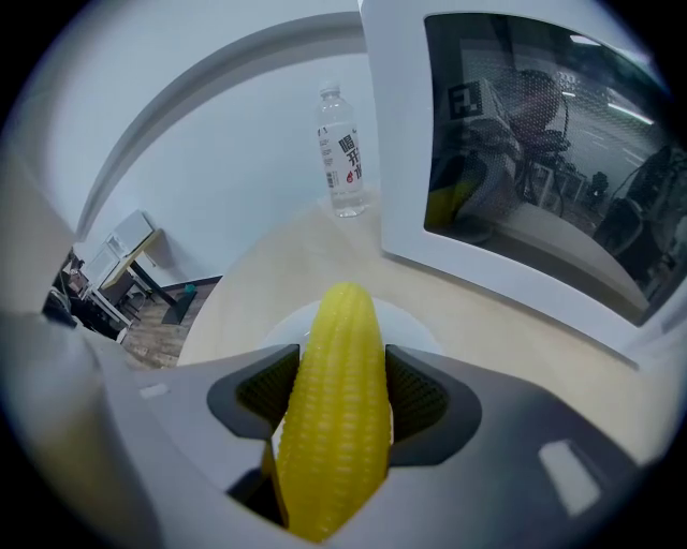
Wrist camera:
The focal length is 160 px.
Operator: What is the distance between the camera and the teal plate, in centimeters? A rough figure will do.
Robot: not in view
Operator: Next: the white plate or the point at [450, 382], which is closer to the camera?
Robot: the point at [450, 382]
Operator: Give the pixel coordinates of the corn cob.
Robot: [340, 332]
